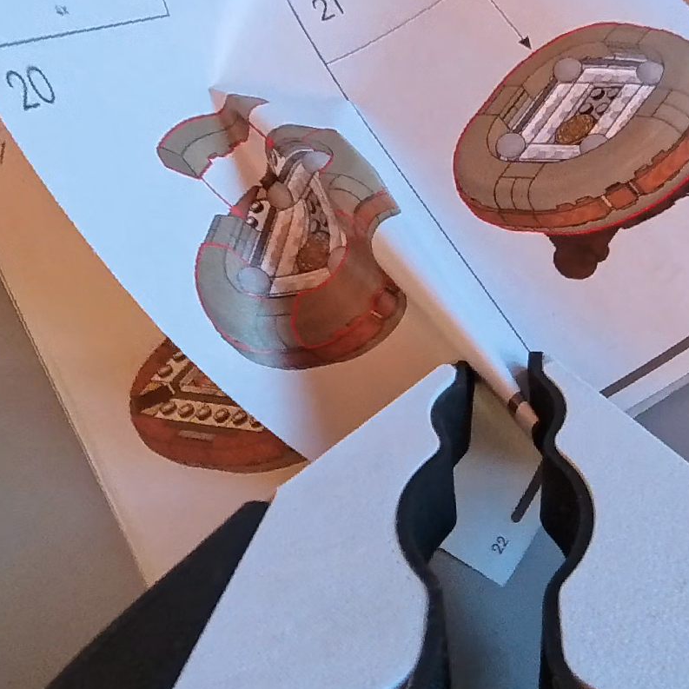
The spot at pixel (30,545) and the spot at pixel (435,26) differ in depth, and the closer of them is the spot at pixel (30,545).
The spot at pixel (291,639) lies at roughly 0.08 meters from the camera.
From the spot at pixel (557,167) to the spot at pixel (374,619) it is 0.14 meters.
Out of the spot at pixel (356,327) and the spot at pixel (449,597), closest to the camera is the spot at pixel (449,597).
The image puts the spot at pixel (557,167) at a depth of 0.18 meters.
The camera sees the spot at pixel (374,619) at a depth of 0.08 meters.
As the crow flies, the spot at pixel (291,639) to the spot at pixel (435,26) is 0.18 meters.
